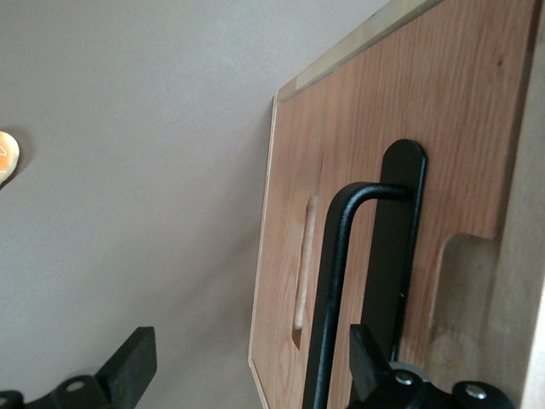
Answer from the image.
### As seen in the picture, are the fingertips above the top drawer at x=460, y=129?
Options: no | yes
no

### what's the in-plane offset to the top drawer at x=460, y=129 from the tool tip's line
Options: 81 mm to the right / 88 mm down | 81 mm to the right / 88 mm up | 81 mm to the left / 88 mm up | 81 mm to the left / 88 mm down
81 mm to the right / 88 mm up

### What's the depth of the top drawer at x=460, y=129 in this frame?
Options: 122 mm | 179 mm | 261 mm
122 mm

